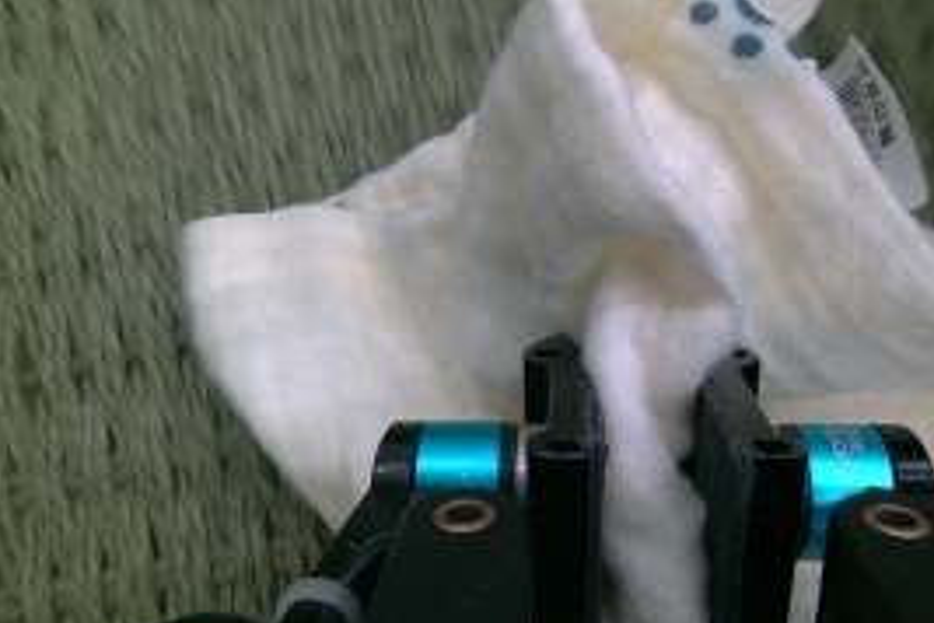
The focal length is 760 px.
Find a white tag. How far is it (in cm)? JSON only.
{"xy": [855, 78], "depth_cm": 15.4}
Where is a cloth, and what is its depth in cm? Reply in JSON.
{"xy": [648, 211], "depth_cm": 9.8}
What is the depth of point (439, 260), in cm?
13.5
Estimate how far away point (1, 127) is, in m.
0.16
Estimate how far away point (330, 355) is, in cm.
12.8
